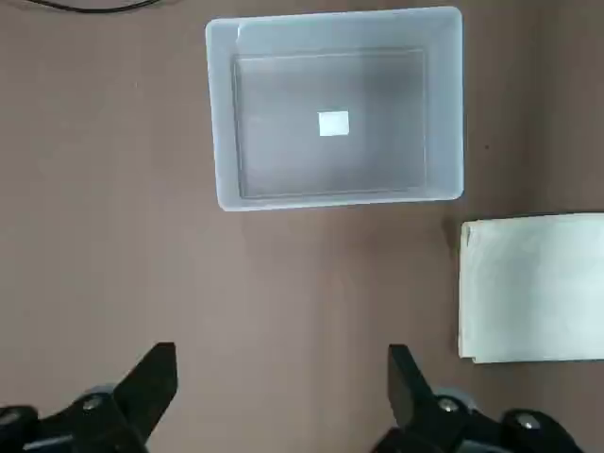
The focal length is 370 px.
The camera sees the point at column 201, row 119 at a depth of twenty-two inches.
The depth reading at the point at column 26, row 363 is twenty-four inches.
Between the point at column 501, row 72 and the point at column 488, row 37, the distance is two inches.
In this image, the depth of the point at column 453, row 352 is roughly twenty-four inches.
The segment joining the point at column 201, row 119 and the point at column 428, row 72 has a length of fourteen inches.
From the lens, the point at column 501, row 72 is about twenty-two inches away.
